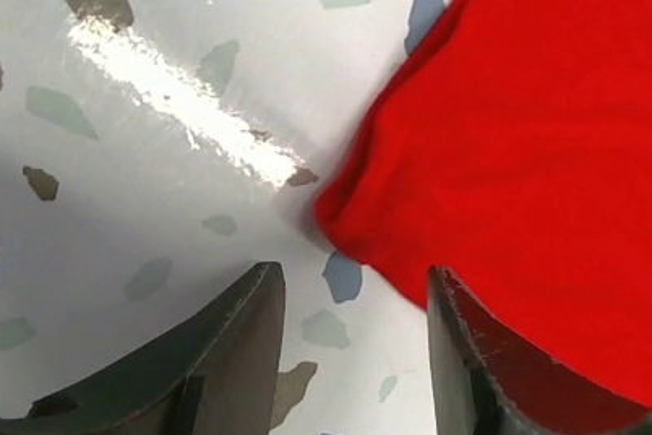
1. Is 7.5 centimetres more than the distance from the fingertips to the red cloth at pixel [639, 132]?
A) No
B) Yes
A
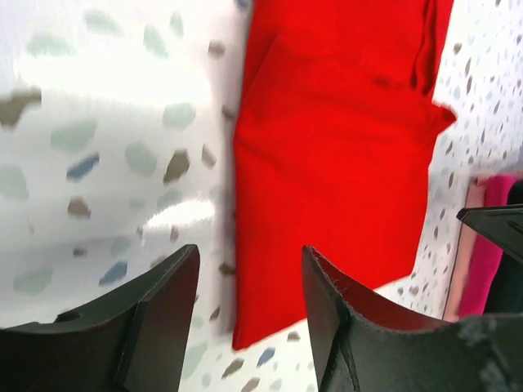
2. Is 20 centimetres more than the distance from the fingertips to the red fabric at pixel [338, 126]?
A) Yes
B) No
A
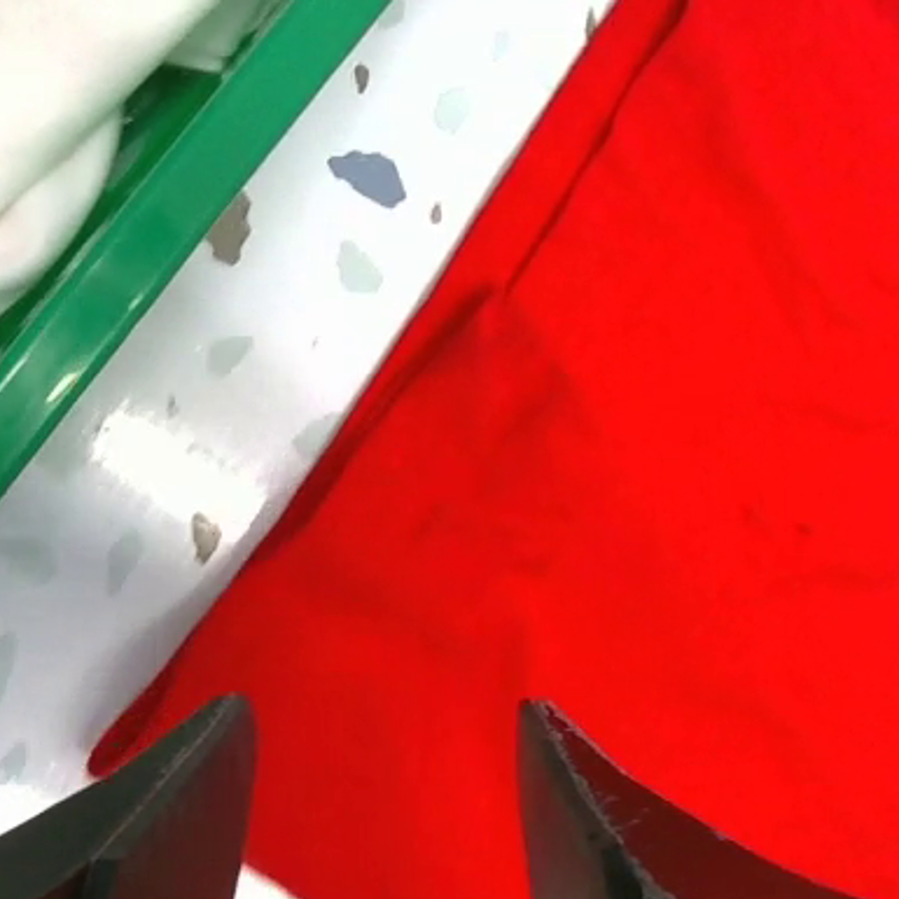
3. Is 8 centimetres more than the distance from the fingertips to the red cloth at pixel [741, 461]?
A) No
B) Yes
A
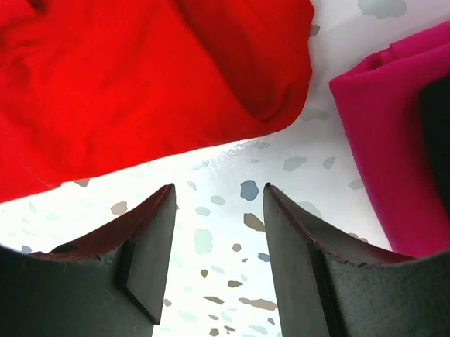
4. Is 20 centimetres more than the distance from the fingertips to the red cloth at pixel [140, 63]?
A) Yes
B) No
A
